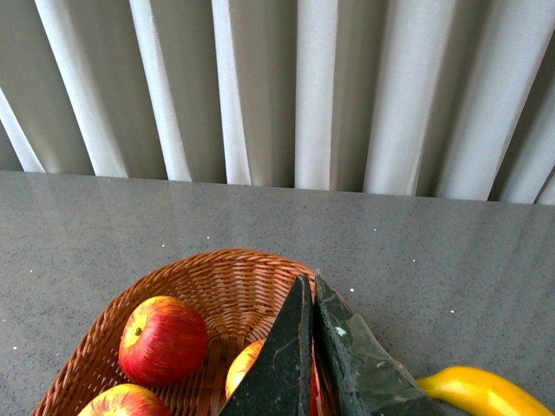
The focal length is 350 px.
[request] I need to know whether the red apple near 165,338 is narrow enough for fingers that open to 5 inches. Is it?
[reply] Yep
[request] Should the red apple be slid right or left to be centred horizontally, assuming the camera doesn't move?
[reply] Right
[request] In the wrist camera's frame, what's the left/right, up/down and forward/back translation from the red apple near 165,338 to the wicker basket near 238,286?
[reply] 1.8 inches right, then 0.7 inches up, then 4.5 inches forward
